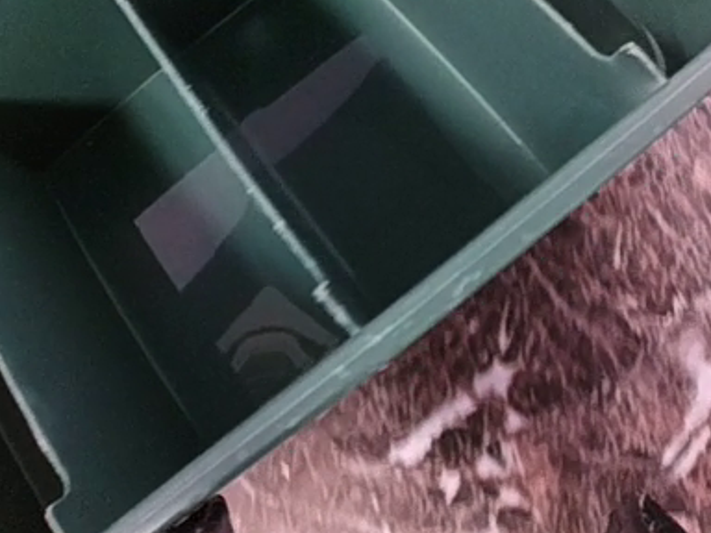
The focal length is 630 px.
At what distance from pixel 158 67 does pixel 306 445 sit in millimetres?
118

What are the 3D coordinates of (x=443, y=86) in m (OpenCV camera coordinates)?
(0.023, -0.048, 0.164)

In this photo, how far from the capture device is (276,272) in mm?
165

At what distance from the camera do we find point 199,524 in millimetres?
84

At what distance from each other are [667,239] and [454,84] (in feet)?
0.23

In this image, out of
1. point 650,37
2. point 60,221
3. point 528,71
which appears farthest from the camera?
point 60,221

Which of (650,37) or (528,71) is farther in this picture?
(650,37)

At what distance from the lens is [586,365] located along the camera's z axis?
6.13 inches

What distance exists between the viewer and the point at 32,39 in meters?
0.14

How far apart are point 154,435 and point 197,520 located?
0.06m

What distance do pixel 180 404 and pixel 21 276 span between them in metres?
0.05

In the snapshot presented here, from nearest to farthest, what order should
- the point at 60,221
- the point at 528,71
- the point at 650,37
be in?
the point at 528,71, the point at 650,37, the point at 60,221

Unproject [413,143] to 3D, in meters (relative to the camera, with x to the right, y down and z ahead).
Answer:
(0.015, -0.032, 0.164)

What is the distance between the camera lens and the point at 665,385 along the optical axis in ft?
0.50

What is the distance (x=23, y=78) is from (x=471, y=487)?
0.16 m

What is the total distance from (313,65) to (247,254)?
0.06 m

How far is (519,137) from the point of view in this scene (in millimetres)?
157

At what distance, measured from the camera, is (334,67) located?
171 mm

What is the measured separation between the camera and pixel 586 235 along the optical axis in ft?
0.53

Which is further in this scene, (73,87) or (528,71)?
(73,87)

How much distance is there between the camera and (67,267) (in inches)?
6.28

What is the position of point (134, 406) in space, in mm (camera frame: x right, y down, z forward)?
(-53, 33, 144)

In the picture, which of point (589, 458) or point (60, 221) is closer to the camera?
point (589, 458)
